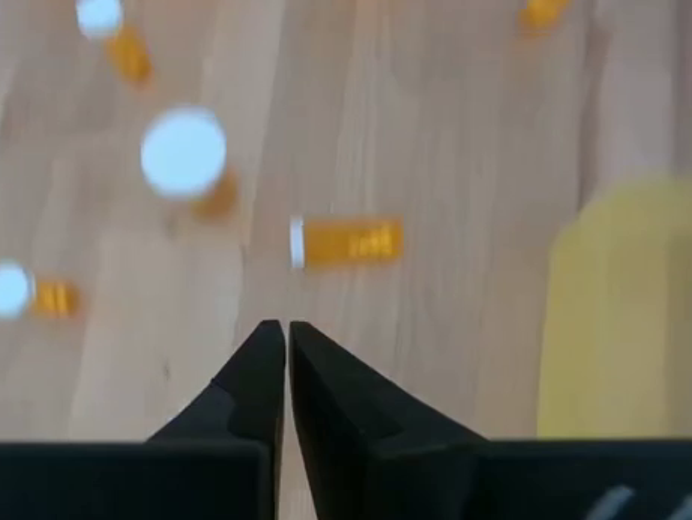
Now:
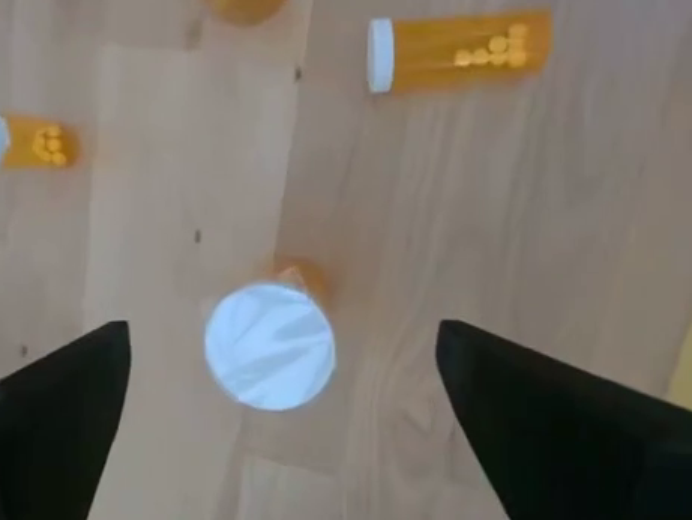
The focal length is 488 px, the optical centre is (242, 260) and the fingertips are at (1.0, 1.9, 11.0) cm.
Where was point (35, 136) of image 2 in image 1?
[48, 292]
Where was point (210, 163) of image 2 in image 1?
[178, 315]
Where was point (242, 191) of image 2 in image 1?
[201, 336]
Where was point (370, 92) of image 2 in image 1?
[292, 267]
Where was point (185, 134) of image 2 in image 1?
[160, 295]
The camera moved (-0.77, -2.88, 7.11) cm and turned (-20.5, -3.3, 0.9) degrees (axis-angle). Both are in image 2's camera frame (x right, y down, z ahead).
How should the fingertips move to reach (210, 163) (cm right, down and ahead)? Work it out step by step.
In image 1: (178, 315)
Lens distortion: small
Without the rotation = (178, 315) rotated by (20.5, 3.3, -0.9) degrees = (205, 139)
Parallax in y = 139 − 163 = -24 px
Pixels from centre = 139 − 260 = -121 px
Depth = (focal length × move down − pixels from centre × move ahead) / parallax = (488 × (-2.88) − (-121) × 7.11) / (-24) = (-1405.44 − (-860.31)) / (-24) = -545.13 / (-24) = 22.7 cm
Right of the camera = (x − centre x) × depth / focal length = (210 − 242) × 22.7 / 488 = -1.5 cm
Down from the camera = (y − centre y) × depth / focal length = (163 − 260) × 22.7 / 488 = -4.5 cm
From the fingertips = (right, down, depth) − fingertips = (-1.5, -4.5, 22.7) − (1.0, 1.9, 11.0) = (-2.5, -6.4, 11.7) cm
Between the fingers? no
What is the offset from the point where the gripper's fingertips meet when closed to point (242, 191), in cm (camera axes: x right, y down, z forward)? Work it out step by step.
In image 1: (201, 336)
Lens distortion: small
Without the rotation = (201, 336) rotated by (20.5, 3.3, -0.9) degrees = (229, 160)
Parallax in y = 160 − 191 = -31 px
Pixels from centre = 160 − 260 = -100 px
Depth = (focal length × move down − pixels from centre × move ahead) / parallax = (488 × (-2.88) − (-100) × 7.11) / (-31) = (-1405.44 − (-711)) / (-31) = -694.44 / (-31) = 22.4 cm
Right of the camera = (x − centre x) × depth / focal length = (242 − 242) × 22.4 / 488 = 0.0 cm
Down from the camera = (y − centre y) × depth / focal length = (191 − 260) × 22.4 / 488 = -3.2 cm
From the fingertips = (right, down, depth) − fingertips = (0.0, -3.2, 22.4) − (1.0, 1.9, 11.0) = (-1.0, -5.1, 11.4) cm
Between the fingers? no
